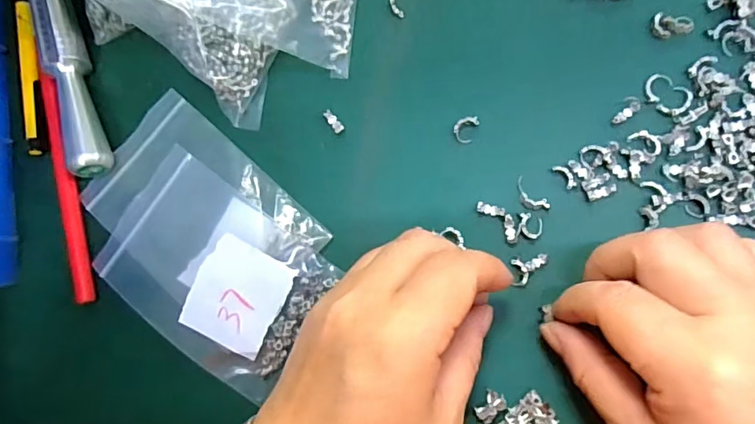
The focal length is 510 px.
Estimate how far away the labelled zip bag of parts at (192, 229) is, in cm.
26.1
